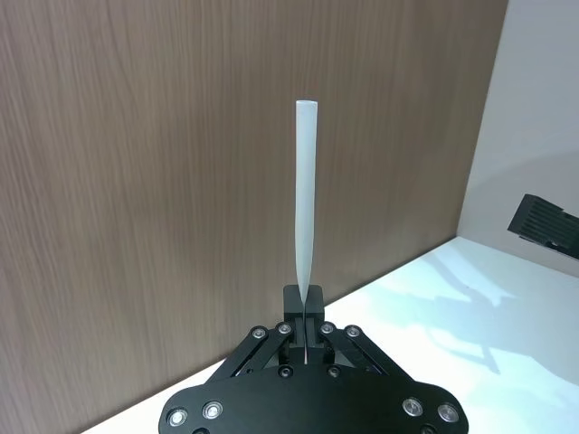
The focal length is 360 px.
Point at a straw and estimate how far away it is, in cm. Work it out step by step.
Location: (305, 194)
Opposite edges: (304, 304), (306, 100)
Size in the image = sqrt((306 - 304)^2 + (304 - 100)^2) = 204 px
Actual size ≈ 9.1 cm
Distance = focal length * actual size / size in the image = 360 * 9.1 / 204 = 16.1 cm
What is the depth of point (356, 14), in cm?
39.4
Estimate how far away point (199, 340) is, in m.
0.401
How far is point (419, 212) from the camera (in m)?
0.650
